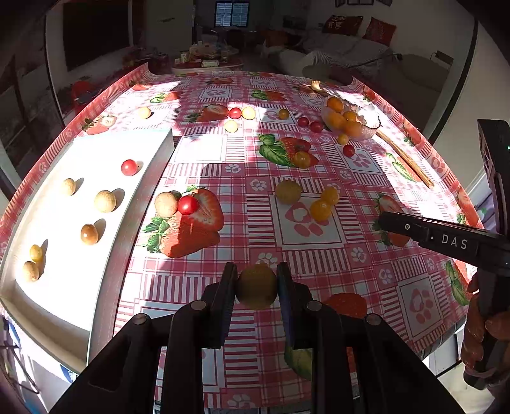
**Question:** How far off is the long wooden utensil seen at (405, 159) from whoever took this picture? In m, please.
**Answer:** 0.314 metres

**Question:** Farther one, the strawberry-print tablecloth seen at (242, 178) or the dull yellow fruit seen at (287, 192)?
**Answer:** The strawberry-print tablecloth

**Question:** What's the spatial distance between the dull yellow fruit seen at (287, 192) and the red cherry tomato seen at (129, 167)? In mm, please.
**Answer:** 190 millimetres

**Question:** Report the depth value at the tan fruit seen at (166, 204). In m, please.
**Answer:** 0.171 metres

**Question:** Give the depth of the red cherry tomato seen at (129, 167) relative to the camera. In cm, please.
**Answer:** 19.8 centimetres

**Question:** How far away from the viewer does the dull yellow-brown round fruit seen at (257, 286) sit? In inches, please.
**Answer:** 4.1 inches

